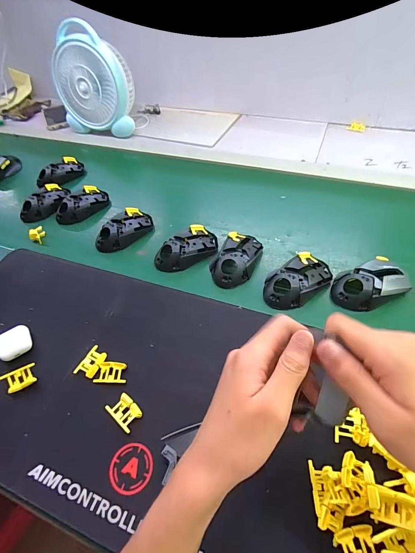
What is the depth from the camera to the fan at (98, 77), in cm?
82.5
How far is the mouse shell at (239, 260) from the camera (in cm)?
49.7
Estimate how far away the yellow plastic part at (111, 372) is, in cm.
38.9
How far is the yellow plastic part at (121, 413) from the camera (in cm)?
35.7
